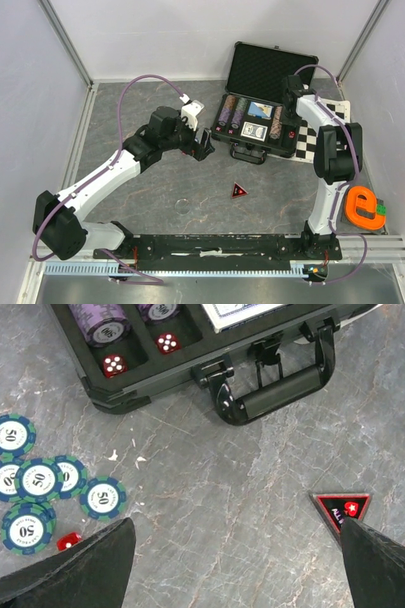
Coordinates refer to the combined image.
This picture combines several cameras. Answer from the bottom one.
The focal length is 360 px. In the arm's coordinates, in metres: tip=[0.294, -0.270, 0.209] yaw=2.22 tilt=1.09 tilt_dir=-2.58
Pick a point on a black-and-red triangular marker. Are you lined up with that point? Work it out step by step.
Black-and-red triangular marker: at (342, 507)
Where the gripper would land, going straight down: (205, 543)
Error right in the picture ≈ 0.138 m
Error up in the picture ≈ 0.035 m
Picture right, in the arm's axes = (cos(yaw), sin(yaw)) = (cos(2.22), sin(2.22)) = (-0.605, 0.797)
Picture up, in the arm's axes = (-sin(yaw), cos(yaw)) = (-0.797, -0.605)
Move = error right × picture right + error up × picture up = 0.138 × (-0.605, 0.797) + 0.035 × (-0.797, -0.605) = (-0.111, 0.089) m
Goal = tip + move = (0.294, -0.270) + (-0.111, 0.089) = (0.183, -0.181) m
Distance to move = √((-0.111)² + 0.089²) = 0.142 m
Lined up (within 0.02 m)? 0.142 ≥ 0.02, so no
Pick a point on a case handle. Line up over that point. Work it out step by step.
Case handle: at (281, 386)
Where the gripper would land, going straight down: (205, 543)
Error right in the picture ≈ 0.071 m
Error up in the picture ≈ 0.152 m
Picture right, in the arm's axes = (cos(yaw), sin(yaw)) = (cos(2.22), sin(2.22)) = (-0.605, 0.797)
Picture up, in the arm's axes = (-sin(yaw), cos(yaw)) = (-0.797, -0.605)
Move = error right × picture right + error up × picture up = 0.071 × (-0.605, 0.797) + 0.152 × (-0.797, -0.605) = (-0.164, -0.035) m
Goal = tip + move = (0.294, -0.270) + (-0.164, -0.035) = (0.130, -0.305) m
Distance to move = √((-0.164)² + (-0.035)²) = 0.168 m
Lined up before moving (within 0.02 m)? 0.168 ≥ 0.02, so no
